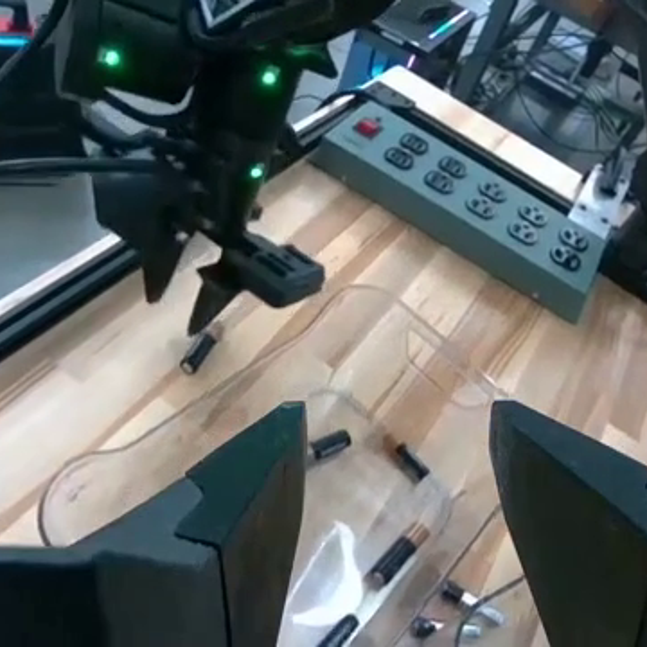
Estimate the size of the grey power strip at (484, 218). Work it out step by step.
Real size ≈ 31.5 cm
Edges: (335, 127), (592, 283)
Size in the image = √((592 - 335)² + (283 - 127)²) = 301 px
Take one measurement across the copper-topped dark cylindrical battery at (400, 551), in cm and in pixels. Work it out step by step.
Real size ≈ 5.5 cm
Edges: (373, 583), (424, 525)
Size in the image = √((424 - 373)² + (583 - 525)²) = 77 px
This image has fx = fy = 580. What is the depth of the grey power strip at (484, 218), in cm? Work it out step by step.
Distance from the camera = focal length × real size / size in the image = 580 × 31.5 / 301 = 60.7 cm
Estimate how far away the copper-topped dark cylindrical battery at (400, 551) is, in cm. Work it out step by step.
Distance from the camera = focal length × real size / size in the image = 580 × 5.5 / 77 = 41.4 cm
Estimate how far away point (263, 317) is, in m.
0.495
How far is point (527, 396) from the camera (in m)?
0.524
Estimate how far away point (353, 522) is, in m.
0.407
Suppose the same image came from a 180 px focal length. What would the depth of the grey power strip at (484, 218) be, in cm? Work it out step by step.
Distance from the camera = focal length × real size / size in the image = 180 × 31.5 / 301 = 18.8 cm
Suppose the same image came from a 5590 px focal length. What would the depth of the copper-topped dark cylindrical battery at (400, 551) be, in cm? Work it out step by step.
Distance from the camera = focal length × real size / size in the image = 5590 × 5.5 / 77 = 399.3 cm
